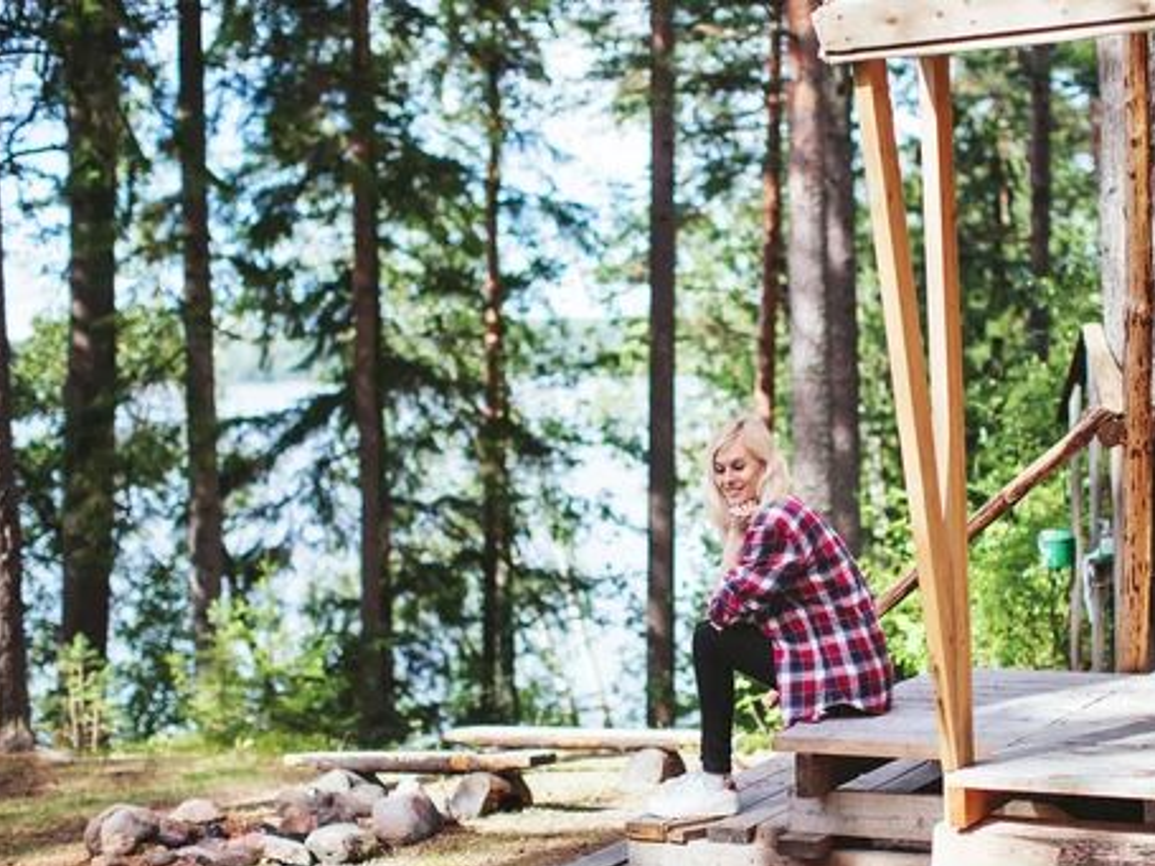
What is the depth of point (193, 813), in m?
7.82
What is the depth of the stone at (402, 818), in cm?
761.3
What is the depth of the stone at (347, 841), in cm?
729.3
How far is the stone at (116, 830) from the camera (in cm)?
741.4
